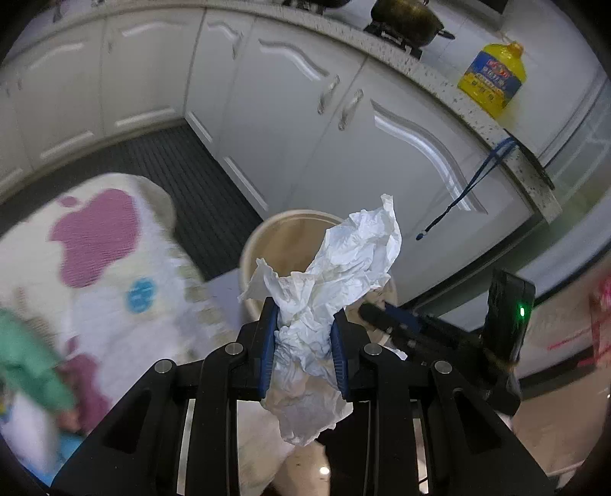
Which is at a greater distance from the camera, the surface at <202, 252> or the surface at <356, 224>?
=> The surface at <202, 252> sits farther back.
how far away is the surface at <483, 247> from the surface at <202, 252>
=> Roughly 0.82 meters.
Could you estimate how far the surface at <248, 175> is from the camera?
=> Roughly 0.83 meters.
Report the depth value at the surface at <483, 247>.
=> It's 0.37 meters away.
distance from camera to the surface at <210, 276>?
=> It's about 0.74 meters away.
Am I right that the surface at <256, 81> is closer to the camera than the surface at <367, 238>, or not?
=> no
